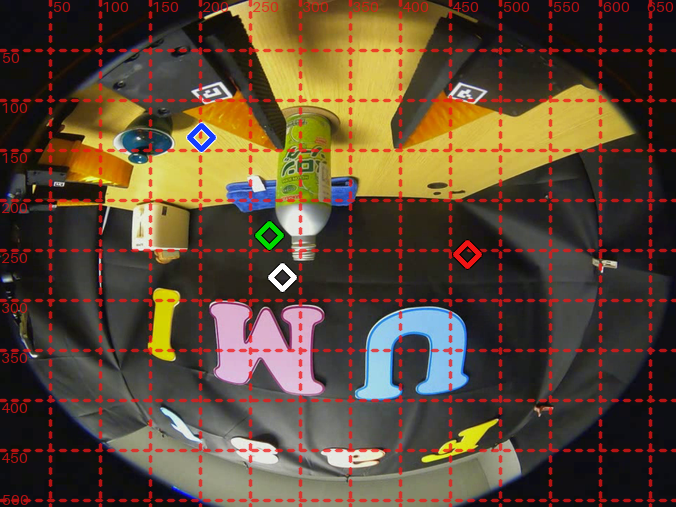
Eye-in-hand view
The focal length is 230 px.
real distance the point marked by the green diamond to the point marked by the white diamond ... 147 millimetres
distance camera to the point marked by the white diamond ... 617 millimetres
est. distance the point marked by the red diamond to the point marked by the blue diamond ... 691 millimetres
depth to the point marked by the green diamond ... 644 millimetres
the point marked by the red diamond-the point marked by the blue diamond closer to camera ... the point marked by the blue diamond
